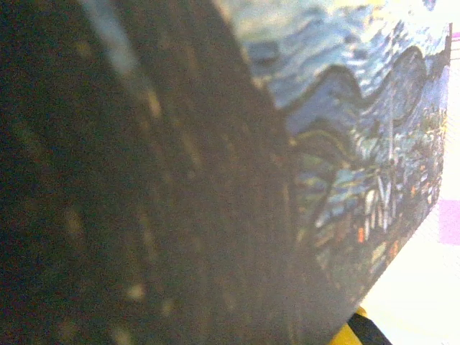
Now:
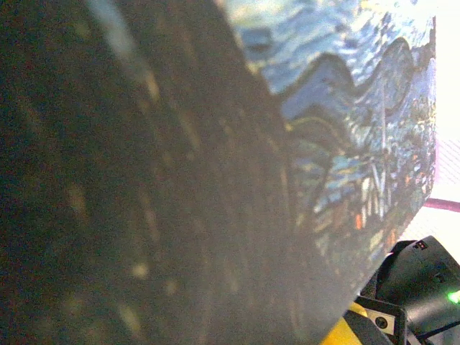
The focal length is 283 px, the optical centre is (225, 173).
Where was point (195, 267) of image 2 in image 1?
moved
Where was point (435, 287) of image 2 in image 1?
out of view
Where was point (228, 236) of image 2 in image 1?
moved
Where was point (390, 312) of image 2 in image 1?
out of view
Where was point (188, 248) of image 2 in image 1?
moved
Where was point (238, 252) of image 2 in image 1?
moved
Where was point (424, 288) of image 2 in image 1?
out of view
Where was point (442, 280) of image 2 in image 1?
out of view
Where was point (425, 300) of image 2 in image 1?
out of view
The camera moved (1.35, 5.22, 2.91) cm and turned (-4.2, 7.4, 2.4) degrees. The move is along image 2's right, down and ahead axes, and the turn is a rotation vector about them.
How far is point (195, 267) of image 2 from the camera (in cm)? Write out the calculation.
Match in image 1: it moved, so can't triangulate
Depth by eye ≈ 4.4 cm
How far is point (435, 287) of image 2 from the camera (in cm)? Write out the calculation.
Match in image 1: out of view, so can't triangulate
Depth by eye ≈ 19.0 cm
